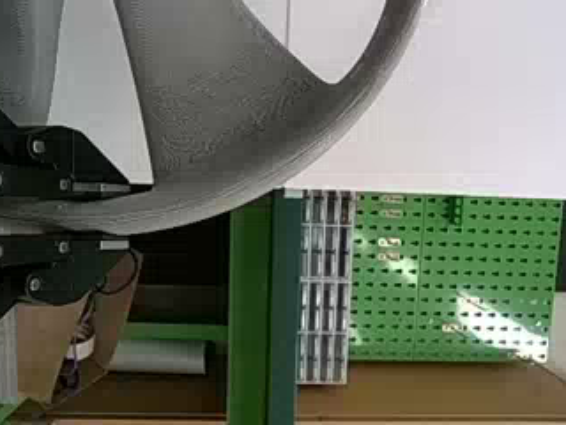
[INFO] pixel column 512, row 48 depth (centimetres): 41
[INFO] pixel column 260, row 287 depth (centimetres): 55
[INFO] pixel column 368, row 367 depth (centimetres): 133
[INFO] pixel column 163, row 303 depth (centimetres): 132
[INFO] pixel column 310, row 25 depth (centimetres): 40
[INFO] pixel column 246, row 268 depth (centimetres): 55
